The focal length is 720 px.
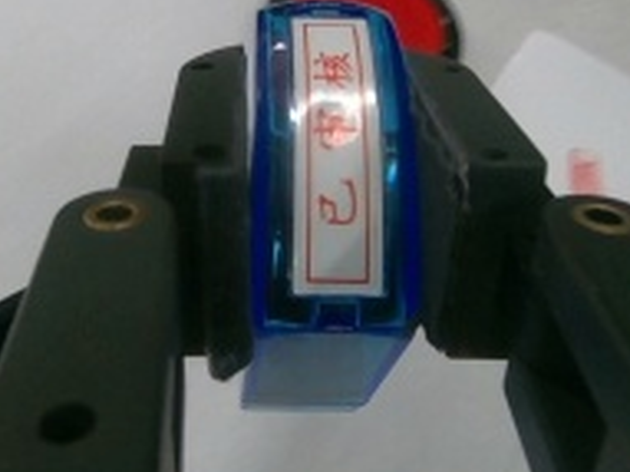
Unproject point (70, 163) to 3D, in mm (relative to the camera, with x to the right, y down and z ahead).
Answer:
(-77, -23, 221)

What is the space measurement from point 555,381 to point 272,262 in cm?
3.4

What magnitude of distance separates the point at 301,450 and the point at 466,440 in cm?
4.5

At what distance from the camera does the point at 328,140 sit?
0.272 feet

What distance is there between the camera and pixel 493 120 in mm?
91

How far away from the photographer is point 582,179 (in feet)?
0.795

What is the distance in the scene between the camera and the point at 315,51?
85 millimetres

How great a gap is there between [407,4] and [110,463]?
22.8cm

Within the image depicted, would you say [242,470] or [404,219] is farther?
[242,470]

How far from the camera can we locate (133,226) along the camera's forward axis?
0.075 meters

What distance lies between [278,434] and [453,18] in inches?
6.00

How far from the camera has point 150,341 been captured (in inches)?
2.40

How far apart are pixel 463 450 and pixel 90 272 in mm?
155

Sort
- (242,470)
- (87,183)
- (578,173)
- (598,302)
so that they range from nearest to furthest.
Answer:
(598,302) < (242,470) < (87,183) < (578,173)

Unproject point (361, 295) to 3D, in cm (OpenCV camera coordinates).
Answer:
(0.5, 0.7, 8.6)

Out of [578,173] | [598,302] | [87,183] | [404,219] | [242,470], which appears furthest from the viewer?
[578,173]

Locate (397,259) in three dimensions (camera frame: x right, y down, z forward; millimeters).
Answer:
(10, 3, 88)

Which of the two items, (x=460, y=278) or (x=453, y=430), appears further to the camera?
(x=453, y=430)

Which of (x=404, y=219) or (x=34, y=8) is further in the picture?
(x=34, y=8)

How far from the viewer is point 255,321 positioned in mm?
88

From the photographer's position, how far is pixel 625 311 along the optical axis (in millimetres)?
66

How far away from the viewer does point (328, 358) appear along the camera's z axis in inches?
3.80
